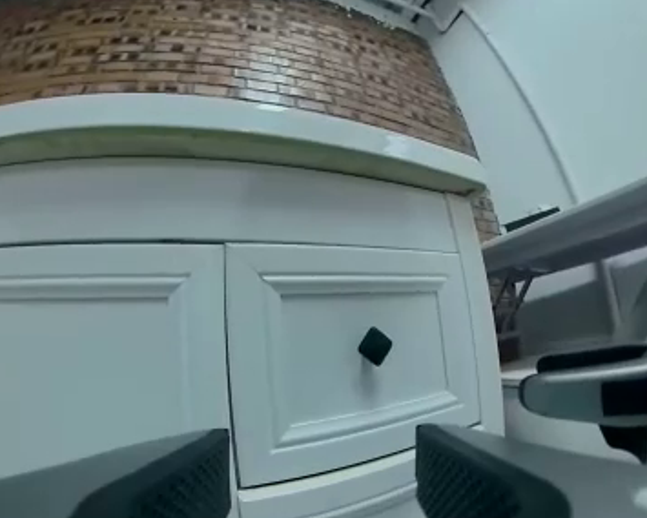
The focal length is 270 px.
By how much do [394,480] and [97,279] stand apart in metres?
0.342

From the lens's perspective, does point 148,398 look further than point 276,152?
No

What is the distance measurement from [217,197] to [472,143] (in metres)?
1.264

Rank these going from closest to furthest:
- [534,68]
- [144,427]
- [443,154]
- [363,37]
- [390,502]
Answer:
[144,427] → [390,502] → [443,154] → [534,68] → [363,37]

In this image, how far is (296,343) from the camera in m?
0.241

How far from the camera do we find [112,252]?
0.201 m

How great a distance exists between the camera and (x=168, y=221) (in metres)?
0.226

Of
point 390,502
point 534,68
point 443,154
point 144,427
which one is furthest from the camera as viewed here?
point 534,68

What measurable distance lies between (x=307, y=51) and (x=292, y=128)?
0.949m

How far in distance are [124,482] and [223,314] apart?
189mm

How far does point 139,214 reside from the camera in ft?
0.714

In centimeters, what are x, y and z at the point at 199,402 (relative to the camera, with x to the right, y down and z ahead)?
(-10.3, 11.7, 19.7)

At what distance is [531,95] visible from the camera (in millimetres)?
876

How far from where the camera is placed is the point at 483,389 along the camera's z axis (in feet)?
0.979

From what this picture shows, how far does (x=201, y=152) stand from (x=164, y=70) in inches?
30.32

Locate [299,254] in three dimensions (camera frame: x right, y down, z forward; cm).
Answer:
(-2.3, -0.5, 26.2)

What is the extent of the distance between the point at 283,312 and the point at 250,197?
11.5 centimetres

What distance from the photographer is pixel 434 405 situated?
27.0 centimetres

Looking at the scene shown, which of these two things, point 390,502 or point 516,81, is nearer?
point 390,502

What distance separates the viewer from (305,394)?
0.757ft

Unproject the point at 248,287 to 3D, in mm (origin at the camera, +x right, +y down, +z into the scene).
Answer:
(-66, 25, 238)

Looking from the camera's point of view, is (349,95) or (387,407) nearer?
(387,407)

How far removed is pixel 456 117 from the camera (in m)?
1.145
